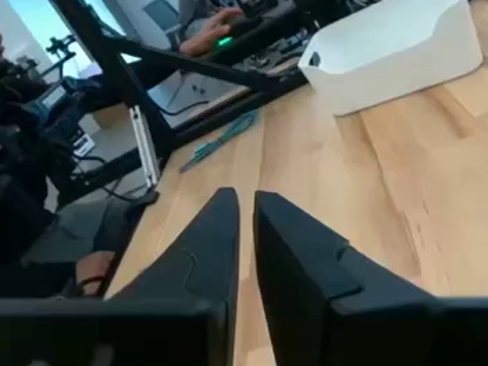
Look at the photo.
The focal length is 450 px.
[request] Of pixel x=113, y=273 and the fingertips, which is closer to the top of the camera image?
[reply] The fingertips
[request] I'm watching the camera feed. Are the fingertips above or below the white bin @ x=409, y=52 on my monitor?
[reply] Below
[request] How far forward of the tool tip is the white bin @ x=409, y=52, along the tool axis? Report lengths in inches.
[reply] Roughly 14.9 inches
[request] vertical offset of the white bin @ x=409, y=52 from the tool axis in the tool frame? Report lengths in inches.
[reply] Down: 1.5 inches
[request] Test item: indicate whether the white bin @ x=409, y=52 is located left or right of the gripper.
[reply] Right
